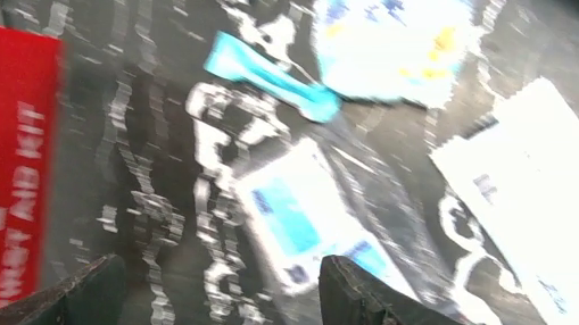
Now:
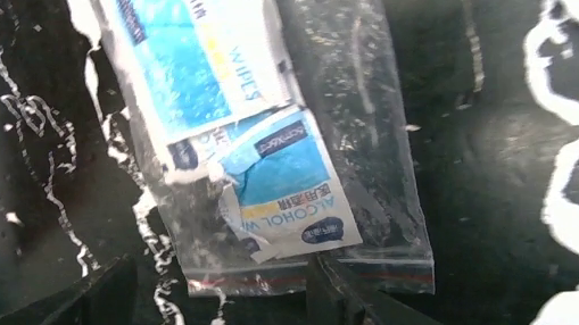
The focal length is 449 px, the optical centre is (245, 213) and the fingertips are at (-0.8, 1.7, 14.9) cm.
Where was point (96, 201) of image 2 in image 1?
[179, 265]
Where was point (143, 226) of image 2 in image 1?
[211, 286]
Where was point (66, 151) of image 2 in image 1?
[167, 230]
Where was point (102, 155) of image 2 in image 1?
[191, 234]
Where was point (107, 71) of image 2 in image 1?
[212, 187]
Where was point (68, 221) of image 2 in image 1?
[159, 278]
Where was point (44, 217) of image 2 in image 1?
[140, 274]
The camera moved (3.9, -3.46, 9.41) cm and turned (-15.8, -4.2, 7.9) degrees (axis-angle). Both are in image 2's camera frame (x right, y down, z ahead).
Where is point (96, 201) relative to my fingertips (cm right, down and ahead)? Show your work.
Match in image 1: (179, 265)
Lens distortion: small
Corrected for the turn = (179, 265) rotated by (15.8, 4.2, -7.9) degrees = (211, 147)
Disparity in x = 211 - 96 = 115 px
Pixels from centre = 211 - 245 = -34 px
Depth = (focal length * move right - pixels from centre * move ahead) / disparity = (449 * 3.9 - (-34) * 9.41) / 115 = (1751.1 - (-319.94)) / 115 = 2071.04 / 115 = 18.0 cm
Right of the camera = (x - centre x) * depth / focal length = (96 - 245) * 18.0 / 449 = -6.0 cm
Down from the camera = (y - centre y) * depth / focal length = (201 - 213) * 18.0 / 449 = -0.5 cm
From the fingertips = (right, down, depth) - fingertips = (-6.0, -0.5, 18.0) - (-0.8, 1.7, 14.9) = (-5.2, -2.2, 3.1) cm
If I closed now, would that point be between the fingertips? no
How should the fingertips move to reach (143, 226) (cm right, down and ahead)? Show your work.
Match in image 1: (211, 286)
Lens distortion: small
Corrected for the turn = (211, 286) rotated by (15.8, 4.2, -7.9) degrees = (246, 163)
Disparity in x = 246 - 143 = 103 px
Pixels from centre = 246 - 245 = 1 px
Depth = (focal length * move right - pixels from centre * move ahead) / disparity = (449 * 3.9 - 1 * 9.41) / 103 = (1751.1 - 9.41) / 103 = 1741.69 / 103 = 16.9 cm
Right of the camera = (x - centre x) * depth / focal length = (143 - 245) * 16.9 / 449 = -3.8 cm
Down from the camera = (y - centre y) * depth / focal length = (226 - 213) * 16.9 / 449 = 0.5 cm
From the fingertips = (right, down, depth) - fingertips = (-3.8, 0.5, 16.9) - (-0.8, 1.7, 14.9) = (-3.0, -1.2, 2.0) cm
If I closed now, would that point be between the fingertips? no
